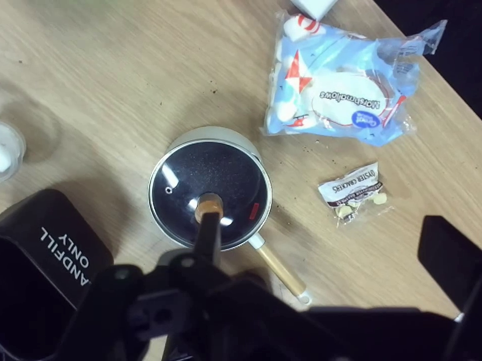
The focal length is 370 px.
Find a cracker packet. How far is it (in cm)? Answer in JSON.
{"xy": [353, 193], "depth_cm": 59.6}
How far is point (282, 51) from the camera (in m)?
0.480
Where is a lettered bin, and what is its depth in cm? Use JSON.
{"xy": [14, 275], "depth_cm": 54.2}
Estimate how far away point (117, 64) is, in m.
0.513
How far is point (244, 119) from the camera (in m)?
0.555
